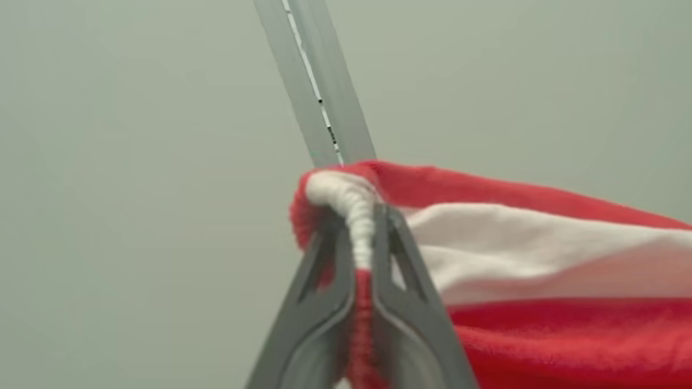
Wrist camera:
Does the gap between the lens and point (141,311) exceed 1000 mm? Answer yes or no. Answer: No.
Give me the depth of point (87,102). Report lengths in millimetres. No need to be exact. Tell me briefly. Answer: About 478 mm from the camera.
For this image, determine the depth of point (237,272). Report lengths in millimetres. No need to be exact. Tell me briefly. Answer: The depth is 537 mm.
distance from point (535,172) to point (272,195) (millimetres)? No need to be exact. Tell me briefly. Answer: Best guess: 341 mm.
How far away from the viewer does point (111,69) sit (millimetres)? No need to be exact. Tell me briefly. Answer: Maybe 484 mm.
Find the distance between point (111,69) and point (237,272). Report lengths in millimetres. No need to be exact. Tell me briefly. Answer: Roughly 225 mm.
